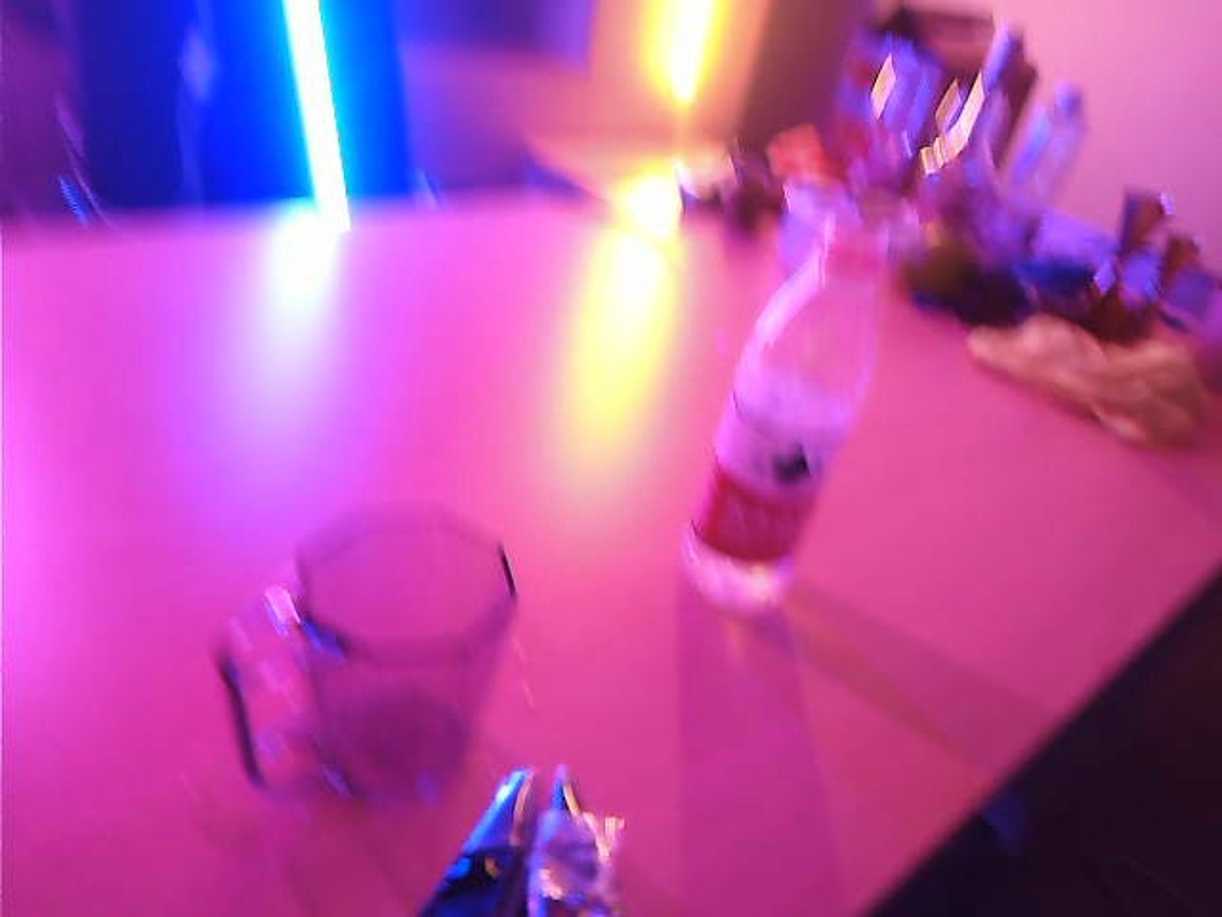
A gripper closing on the bottle located at (808, 354) needs an opening of about 2.4 inches.
A ruler laid along the bottle located at (808, 354) would read about 8.7 inches.
